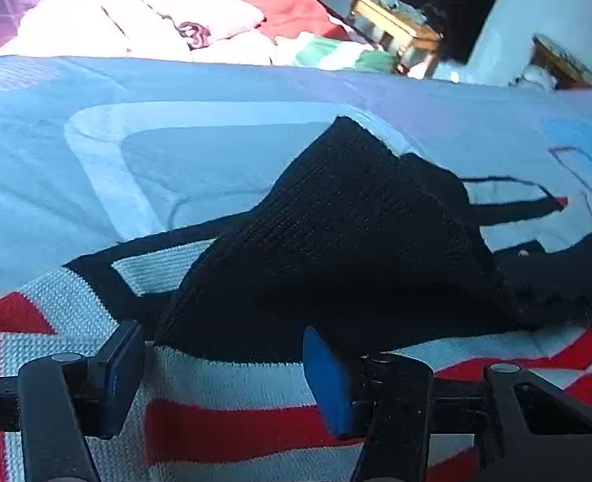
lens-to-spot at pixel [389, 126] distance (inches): 15.7
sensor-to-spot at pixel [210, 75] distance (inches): 13.8
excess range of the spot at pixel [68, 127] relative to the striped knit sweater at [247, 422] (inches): 3.2
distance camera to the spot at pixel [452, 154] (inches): 16.4
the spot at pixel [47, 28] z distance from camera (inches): 33.8
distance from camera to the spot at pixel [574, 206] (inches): 18.0
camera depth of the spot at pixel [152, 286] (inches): 7.6
